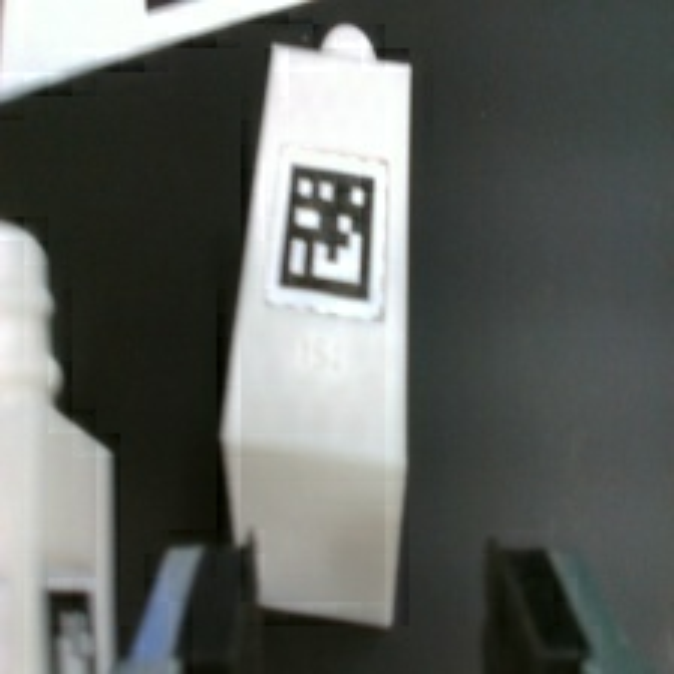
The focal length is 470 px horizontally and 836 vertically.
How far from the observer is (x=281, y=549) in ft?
0.332

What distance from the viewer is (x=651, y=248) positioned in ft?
0.483

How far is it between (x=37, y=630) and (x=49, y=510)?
0.015 m

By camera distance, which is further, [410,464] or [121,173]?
[121,173]

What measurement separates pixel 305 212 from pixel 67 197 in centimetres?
9.3

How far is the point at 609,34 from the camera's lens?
0.178 metres

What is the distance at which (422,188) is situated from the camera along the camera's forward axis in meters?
0.154

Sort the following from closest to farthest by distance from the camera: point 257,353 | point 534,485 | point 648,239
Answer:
point 257,353
point 534,485
point 648,239

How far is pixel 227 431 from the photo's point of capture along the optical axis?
89 millimetres

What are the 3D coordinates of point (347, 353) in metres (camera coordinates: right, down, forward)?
(0.001, 0.002, 0.094)

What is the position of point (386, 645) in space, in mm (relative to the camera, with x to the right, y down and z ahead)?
(11, 42, 112)

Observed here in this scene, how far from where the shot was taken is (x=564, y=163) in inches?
6.21

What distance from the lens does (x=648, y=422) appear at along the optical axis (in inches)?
5.09

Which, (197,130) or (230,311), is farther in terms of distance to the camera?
(197,130)

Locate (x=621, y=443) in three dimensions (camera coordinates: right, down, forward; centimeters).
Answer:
(7.5, 1.7, 12.8)

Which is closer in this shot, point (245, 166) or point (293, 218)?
point (293, 218)

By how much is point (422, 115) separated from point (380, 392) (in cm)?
9.0

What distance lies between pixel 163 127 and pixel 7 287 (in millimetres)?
66

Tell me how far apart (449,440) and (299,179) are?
0.185ft

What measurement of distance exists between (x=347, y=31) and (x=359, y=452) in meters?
0.086

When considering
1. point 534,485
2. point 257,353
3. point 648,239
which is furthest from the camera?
point 648,239

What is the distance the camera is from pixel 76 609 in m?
0.098

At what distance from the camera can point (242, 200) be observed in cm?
15.2
